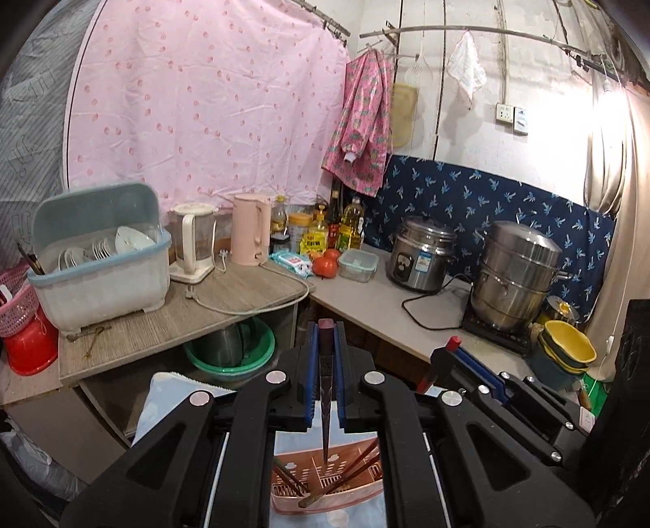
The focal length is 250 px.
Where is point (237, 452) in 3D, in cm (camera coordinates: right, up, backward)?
(-1.9, -4.2, -4.1)

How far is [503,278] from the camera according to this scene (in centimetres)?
60.2

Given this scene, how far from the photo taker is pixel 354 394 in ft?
0.230

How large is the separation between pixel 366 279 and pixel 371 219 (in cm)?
50.6

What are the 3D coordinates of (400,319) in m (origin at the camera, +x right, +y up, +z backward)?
(0.235, -0.172, -0.747)

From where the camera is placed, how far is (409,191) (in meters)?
1.120

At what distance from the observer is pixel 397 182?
3.773 ft

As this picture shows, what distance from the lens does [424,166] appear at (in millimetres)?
1033

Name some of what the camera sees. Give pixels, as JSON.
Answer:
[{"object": "pink slotted holder", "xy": [325, 504]}]

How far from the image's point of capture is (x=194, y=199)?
2.486 feet

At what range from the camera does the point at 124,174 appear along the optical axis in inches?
20.52

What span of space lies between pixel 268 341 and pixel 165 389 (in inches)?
19.36

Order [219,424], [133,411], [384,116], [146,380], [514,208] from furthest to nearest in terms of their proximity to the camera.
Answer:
[384,116]
[514,208]
[146,380]
[133,411]
[219,424]

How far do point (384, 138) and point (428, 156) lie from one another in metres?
0.247

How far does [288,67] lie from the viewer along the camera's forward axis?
79.9 centimetres

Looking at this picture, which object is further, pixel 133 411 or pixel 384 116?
pixel 384 116

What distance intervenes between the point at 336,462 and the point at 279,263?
74.2cm

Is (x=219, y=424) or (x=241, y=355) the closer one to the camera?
(x=219, y=424)
